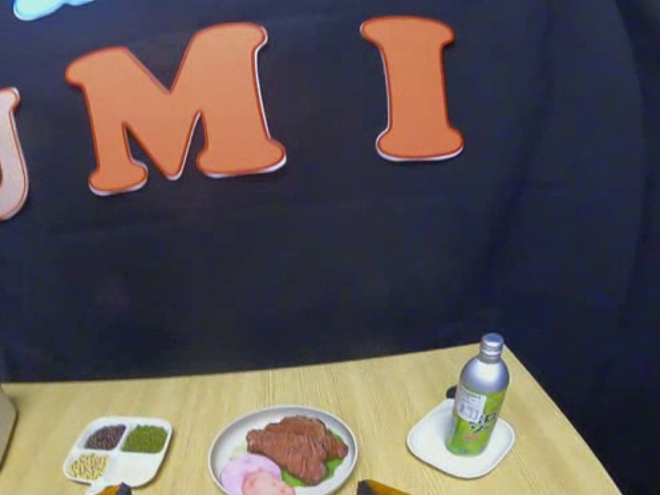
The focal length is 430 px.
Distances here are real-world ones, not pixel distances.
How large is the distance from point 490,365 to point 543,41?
0.71m

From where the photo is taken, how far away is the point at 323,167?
28.99 inches

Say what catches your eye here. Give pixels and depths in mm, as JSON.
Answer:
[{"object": "saucer", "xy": [434, 443], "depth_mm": 513}, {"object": "food plate", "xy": [283, 455], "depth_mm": 490}, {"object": "divided tray", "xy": [118, 450], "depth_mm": 503}, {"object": "bottle", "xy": [477, 398], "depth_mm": 446}]

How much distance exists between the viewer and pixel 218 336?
2.663ft

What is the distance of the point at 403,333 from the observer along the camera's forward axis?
841 millimetres

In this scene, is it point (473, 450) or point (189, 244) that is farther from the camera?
point (189, 244)

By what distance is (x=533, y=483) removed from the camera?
1.397 ft

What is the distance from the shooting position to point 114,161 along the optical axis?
698mm

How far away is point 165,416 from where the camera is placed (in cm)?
61.2

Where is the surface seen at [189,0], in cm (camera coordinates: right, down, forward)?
(-21.1, -51.3, 62.2)

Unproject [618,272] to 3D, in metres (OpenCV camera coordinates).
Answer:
(0.648, 0.029, 0.815)

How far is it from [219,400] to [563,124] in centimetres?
86.9

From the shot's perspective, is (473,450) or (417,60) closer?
(473,450)

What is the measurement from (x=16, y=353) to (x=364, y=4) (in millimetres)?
1116

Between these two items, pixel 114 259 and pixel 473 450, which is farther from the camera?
pixel 114 259

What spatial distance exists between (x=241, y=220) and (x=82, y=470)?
21.06 inches

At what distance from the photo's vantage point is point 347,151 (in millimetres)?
731

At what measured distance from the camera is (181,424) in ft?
1.93
